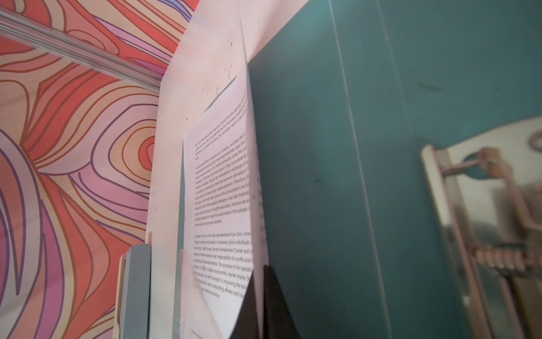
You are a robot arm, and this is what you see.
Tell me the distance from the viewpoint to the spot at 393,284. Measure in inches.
Roughly 2.7 inches
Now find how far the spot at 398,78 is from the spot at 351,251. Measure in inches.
Roughly 2.7 inches
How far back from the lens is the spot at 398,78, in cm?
Roughly 7.6 centimeters
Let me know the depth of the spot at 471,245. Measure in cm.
Roughly 5.6 centimeters
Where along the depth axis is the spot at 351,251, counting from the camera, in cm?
Roughly 8.2 centimeters
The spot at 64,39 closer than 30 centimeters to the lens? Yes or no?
No
